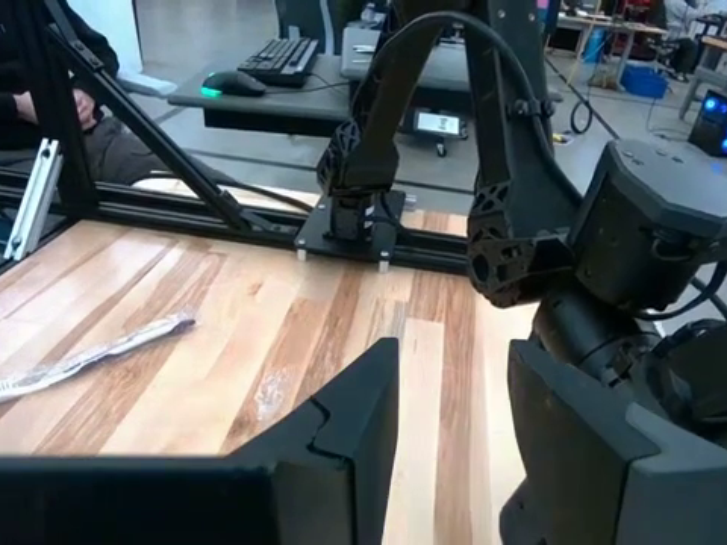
Question: Pixel (234,362) is less than 100 centimetres from camera, true?
Answer: Yes.

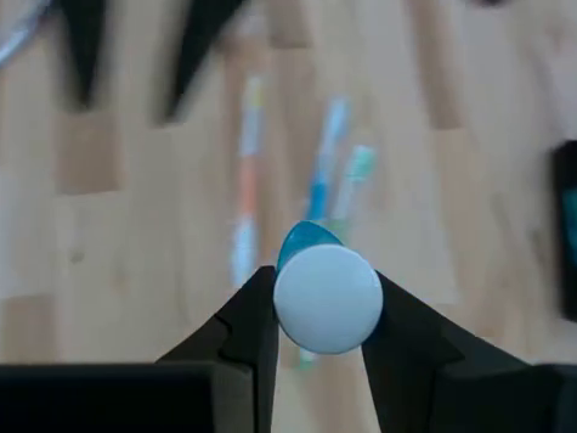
Question: Pixel (340,249) is less than 5.9 centimetres from camera, true?
Answer: No.

